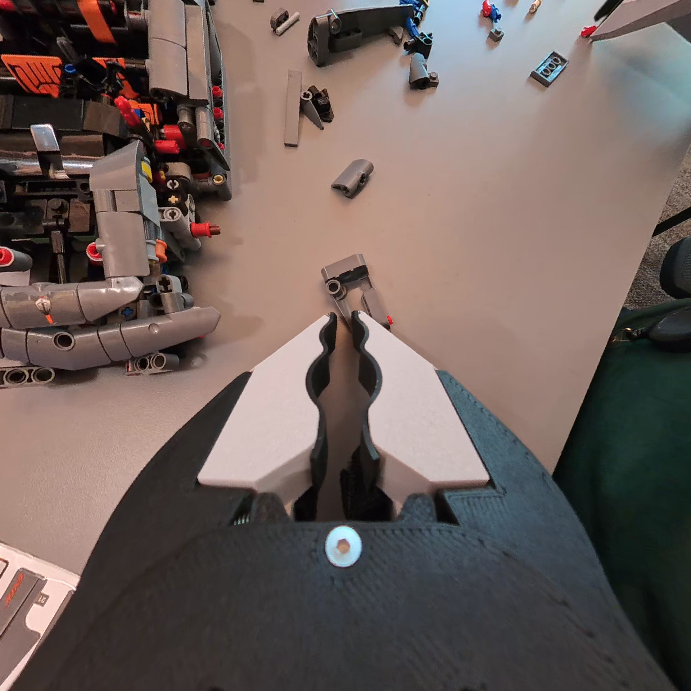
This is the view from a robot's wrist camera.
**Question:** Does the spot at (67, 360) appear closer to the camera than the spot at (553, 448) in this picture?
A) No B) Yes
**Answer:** B

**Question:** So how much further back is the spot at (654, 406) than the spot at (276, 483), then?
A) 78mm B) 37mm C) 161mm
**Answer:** A

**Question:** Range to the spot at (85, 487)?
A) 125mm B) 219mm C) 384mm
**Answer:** A

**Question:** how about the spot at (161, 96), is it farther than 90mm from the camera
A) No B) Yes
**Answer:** B

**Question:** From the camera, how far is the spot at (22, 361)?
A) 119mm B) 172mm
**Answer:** A

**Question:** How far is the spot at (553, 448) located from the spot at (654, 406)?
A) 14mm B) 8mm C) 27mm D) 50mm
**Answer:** D

